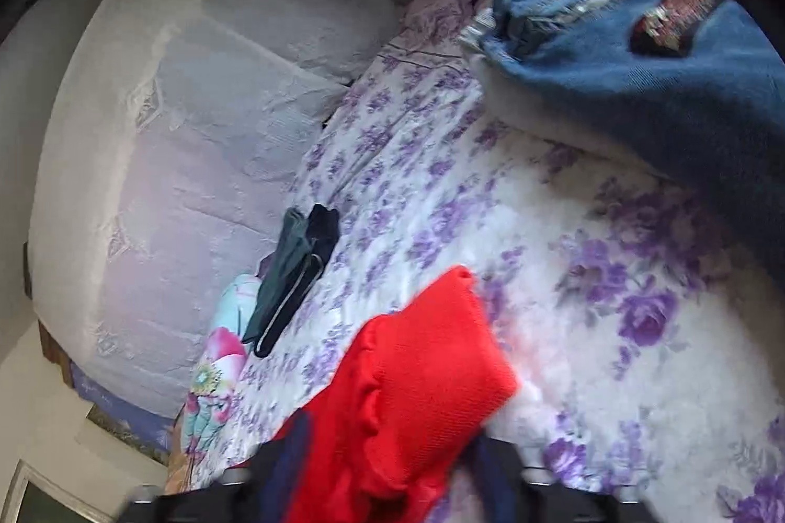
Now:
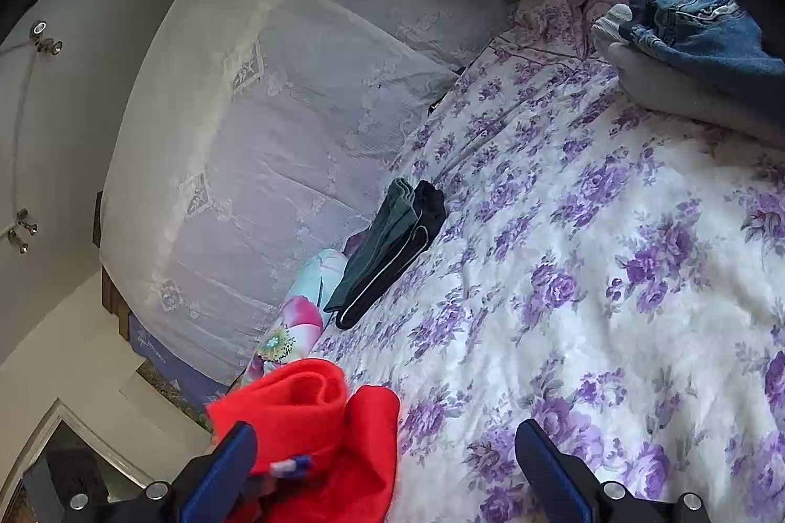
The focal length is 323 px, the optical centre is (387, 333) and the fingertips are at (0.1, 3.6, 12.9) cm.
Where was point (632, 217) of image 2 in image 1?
[463, 262]
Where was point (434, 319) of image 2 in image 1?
[320, 357]
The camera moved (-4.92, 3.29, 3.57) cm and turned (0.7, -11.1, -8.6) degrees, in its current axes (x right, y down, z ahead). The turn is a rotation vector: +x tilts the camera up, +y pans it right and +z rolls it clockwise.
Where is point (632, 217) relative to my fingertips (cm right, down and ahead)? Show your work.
Same point in image 1: (463, 262)
Lens distortion: too large to triangulate
Depth by eye ≈ 12.3 cm
Right of the camera ≈ 12.7 cm
Down from the camera ≈ -6.0 cm
Offset = (right, down, depth) - fingertips = (12.7, -6.0, 12.3) - (0.1, 3.6, 12.9) = (12.6, -9.6, -0.6) cm
Between the fingers? no
